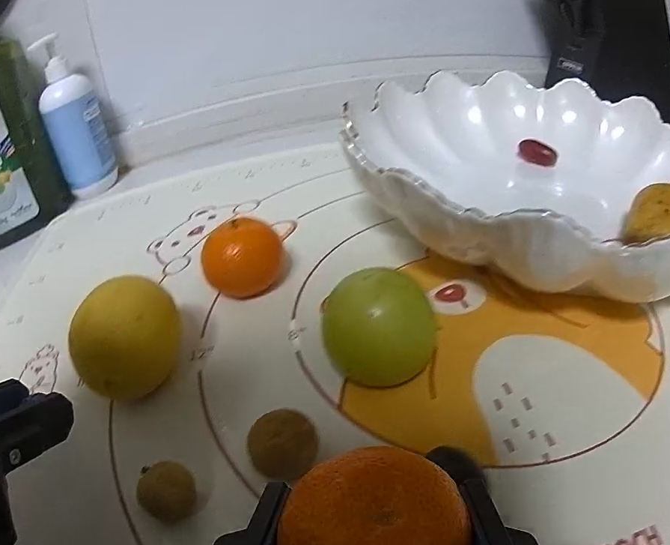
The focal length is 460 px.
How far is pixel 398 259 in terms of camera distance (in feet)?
0.880

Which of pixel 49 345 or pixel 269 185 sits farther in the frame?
pixel 269 185

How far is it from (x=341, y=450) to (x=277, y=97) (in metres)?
0.422

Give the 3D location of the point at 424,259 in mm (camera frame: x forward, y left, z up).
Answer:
(264, -51, 8)

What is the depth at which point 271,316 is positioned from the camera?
9.46 inches

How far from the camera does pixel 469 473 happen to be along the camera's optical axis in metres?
0.129

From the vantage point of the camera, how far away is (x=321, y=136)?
0.463 metres

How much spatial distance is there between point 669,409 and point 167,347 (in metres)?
0.225

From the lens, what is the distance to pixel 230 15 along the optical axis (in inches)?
17.28

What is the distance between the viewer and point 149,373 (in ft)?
0.607

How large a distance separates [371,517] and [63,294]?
30.2 centimetres

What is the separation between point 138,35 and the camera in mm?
428

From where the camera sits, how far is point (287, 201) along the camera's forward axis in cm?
34.8

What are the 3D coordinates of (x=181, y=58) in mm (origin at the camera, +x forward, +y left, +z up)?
(455, 169, 244)

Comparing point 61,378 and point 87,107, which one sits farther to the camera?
point 87,107

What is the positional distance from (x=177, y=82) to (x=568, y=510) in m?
0.521

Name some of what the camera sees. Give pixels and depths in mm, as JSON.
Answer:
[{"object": "small yellowish fruit", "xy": [663, 214], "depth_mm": 213}, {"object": "red grape", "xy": [537, 152], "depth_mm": 333}]

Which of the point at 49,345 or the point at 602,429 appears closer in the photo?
the point at 602,429
